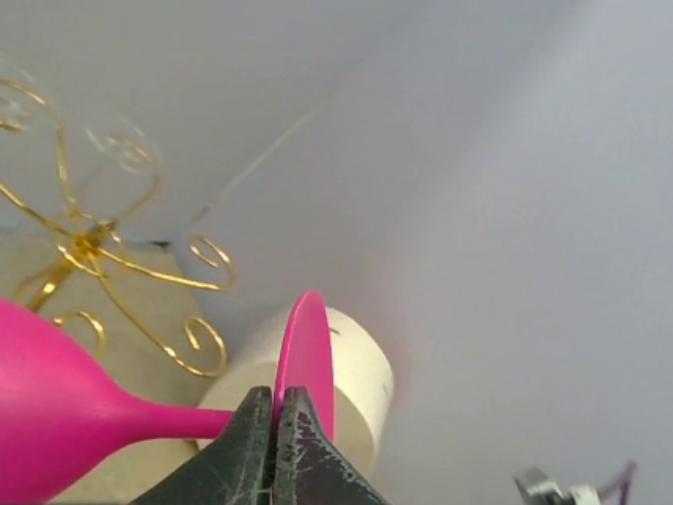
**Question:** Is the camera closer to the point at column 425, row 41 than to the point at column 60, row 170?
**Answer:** no

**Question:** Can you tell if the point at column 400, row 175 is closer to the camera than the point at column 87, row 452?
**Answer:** no

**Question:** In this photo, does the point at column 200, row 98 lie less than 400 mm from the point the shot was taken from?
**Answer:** no

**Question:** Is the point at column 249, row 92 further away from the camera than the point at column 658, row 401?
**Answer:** yes

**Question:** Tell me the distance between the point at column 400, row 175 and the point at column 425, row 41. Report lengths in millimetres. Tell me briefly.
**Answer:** I get 199 mm.

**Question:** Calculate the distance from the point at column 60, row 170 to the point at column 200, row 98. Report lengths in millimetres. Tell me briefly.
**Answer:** Estimated: 210 mm.

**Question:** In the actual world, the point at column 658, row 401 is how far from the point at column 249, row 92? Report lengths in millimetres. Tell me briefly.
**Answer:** Straight line: 680 mm.

